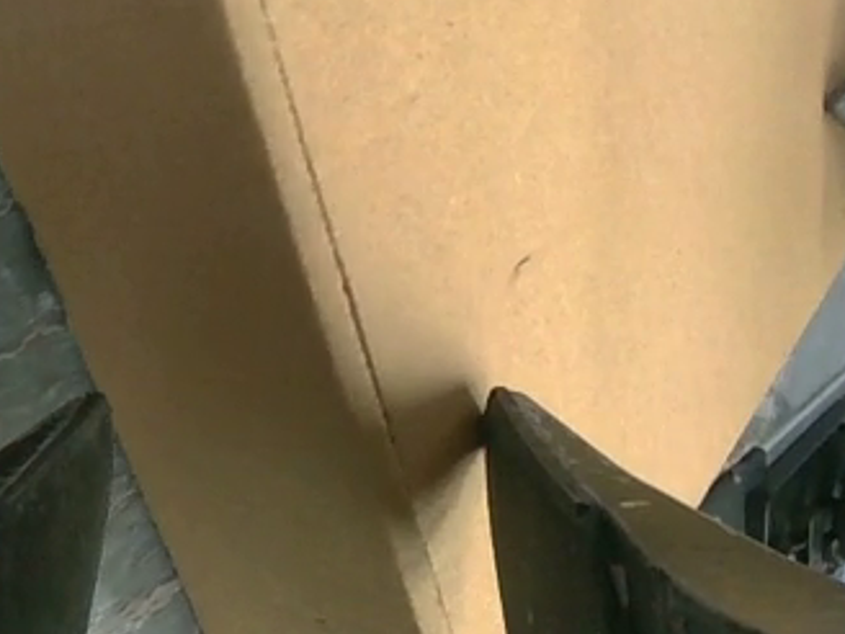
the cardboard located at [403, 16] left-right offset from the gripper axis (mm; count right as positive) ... 14
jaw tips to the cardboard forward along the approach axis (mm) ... 28
